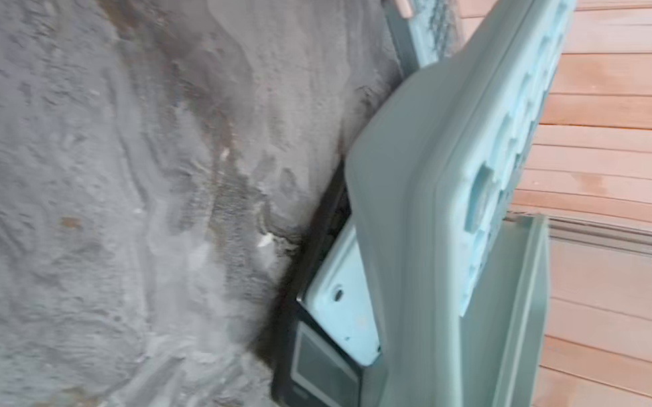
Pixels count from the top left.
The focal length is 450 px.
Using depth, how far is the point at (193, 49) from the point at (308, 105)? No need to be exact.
Roughly 9 cm.
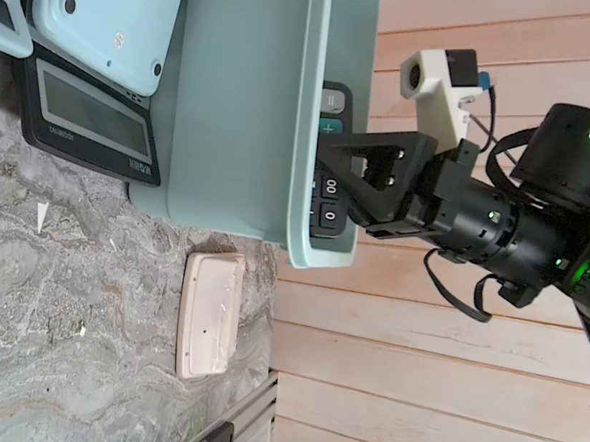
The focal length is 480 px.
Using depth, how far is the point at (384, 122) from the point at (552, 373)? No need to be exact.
Roughly 38 cm.
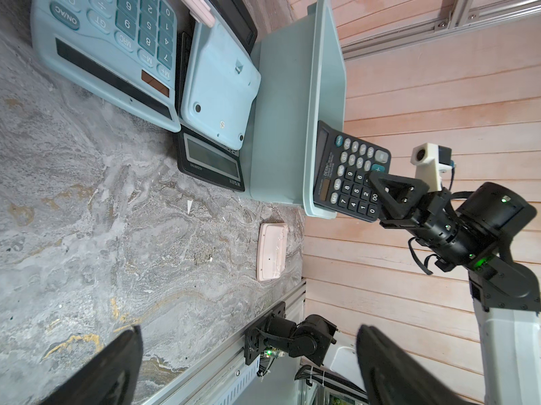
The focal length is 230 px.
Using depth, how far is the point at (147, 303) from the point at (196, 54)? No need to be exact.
Roughly 27 cm.
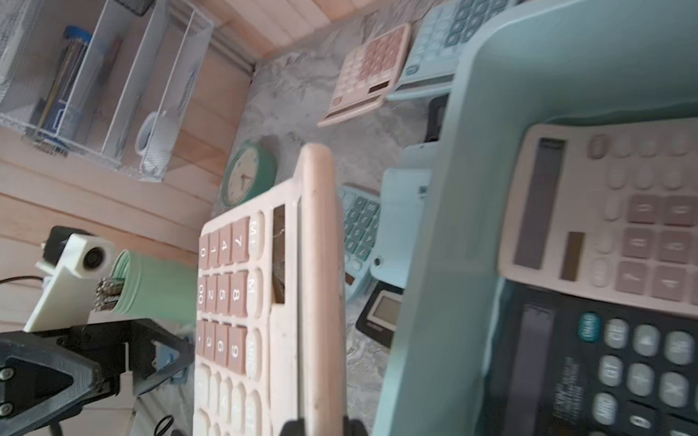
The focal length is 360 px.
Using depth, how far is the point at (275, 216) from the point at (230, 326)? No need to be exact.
Roughly 6 cm.
